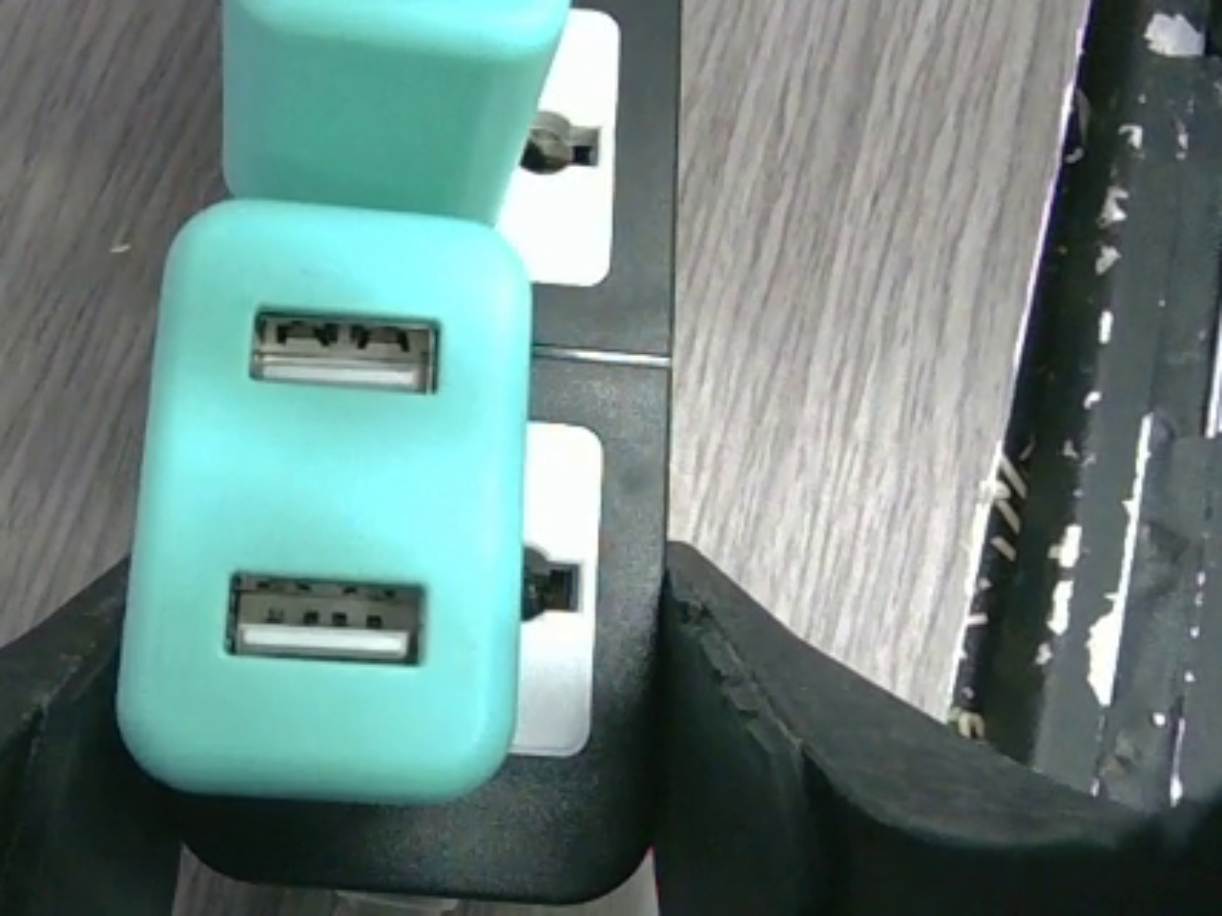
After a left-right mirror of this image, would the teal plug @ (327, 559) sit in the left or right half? Right
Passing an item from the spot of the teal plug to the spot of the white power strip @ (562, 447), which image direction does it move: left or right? Right
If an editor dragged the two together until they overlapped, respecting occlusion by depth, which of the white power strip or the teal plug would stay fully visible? The teal plug
